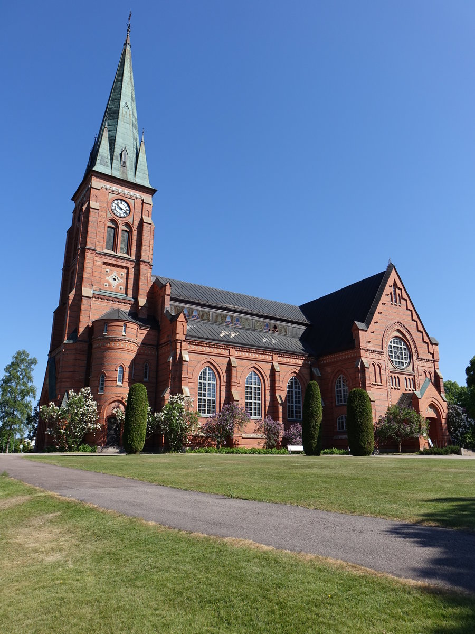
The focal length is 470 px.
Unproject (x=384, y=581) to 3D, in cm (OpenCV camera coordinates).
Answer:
(182, 329, 578)

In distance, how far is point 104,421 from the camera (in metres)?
36.6

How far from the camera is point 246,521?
9.06 m

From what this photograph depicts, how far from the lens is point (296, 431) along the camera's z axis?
42281 millimetres

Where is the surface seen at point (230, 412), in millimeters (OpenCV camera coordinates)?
(-552, 7976, 38969)

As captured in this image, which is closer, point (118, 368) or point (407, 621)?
point (407, 621)

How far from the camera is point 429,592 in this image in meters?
5.44

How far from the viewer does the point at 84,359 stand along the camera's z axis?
128ft

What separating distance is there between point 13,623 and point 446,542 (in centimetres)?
635

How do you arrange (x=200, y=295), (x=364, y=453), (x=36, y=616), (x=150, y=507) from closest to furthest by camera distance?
(x=36, y=616) < (x=150, y=507) < (x=364, y=453) < (x=200, y=295)

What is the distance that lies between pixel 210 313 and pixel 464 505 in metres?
36.4

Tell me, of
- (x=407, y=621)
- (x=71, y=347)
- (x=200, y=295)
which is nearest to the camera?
(x=407, y=621)

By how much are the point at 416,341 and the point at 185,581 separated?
44845 mm

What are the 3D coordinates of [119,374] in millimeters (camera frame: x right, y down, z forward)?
(-9717, 4761, 38344)

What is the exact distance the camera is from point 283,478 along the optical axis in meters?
15.7

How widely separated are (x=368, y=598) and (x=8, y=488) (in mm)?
12361

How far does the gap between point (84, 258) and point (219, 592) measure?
39.5 meters

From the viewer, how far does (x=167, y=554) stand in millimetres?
7301

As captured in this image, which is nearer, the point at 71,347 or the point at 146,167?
the point at 71,347

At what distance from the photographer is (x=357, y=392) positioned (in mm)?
33906

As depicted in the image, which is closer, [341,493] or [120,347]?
[341,493]

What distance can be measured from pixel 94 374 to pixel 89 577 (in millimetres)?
32761

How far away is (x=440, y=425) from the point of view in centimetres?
4406
